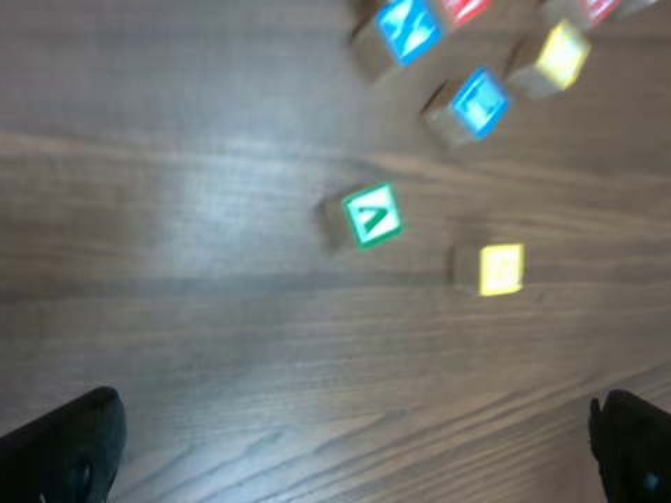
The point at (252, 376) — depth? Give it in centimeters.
25.4 centimeters.
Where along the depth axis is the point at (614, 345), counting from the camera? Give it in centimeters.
Somewhere near 35.9 centimeters.
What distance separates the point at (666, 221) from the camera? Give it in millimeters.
Around 371 millimeters.
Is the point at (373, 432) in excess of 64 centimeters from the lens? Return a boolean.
False
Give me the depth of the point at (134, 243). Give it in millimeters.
Depth: 228 millimeters.
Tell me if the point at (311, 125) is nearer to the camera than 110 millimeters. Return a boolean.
False
